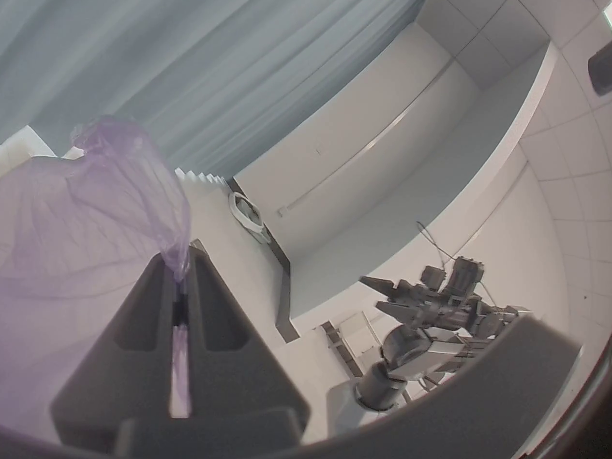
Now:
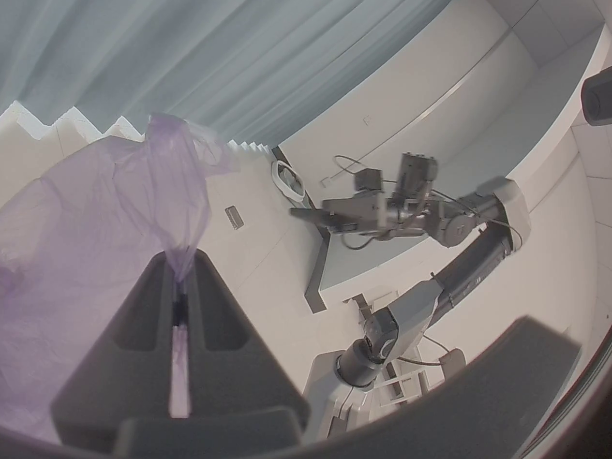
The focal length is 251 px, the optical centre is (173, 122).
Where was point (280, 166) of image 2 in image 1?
[237, 197]
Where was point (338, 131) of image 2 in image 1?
[292, 161]
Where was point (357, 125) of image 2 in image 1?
[310, 154]
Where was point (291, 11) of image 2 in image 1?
[263, 36]
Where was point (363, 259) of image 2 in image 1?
[328, 284]
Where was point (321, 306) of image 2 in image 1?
[294, 335]
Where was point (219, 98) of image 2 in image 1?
[184, 125]
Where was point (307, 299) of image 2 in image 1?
[279, 329]
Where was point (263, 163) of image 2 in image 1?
[220, 195]
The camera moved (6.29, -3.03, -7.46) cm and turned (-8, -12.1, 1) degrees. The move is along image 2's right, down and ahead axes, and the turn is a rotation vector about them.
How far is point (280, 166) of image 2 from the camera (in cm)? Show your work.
Same point in image 1: (237, 197)
Lens distortion: too large to triangulate
Depth ≈ 219.5 cm
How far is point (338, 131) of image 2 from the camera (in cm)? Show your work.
Same point in image 1: (292, 161)
Lens distortion: too large to triangulate
Depth ≈ 205.3 cm
